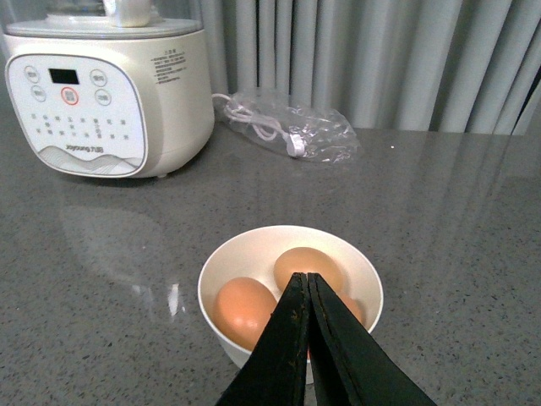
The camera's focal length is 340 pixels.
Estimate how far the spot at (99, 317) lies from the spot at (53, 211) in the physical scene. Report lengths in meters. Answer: 0.182 m
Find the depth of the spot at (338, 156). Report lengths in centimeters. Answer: 47.9 cm
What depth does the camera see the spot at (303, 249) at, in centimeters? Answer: 24.8 cm
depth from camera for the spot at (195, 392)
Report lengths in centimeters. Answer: 20.1 cm
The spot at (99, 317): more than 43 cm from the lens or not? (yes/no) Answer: No
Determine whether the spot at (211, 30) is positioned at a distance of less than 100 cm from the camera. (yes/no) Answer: Yes
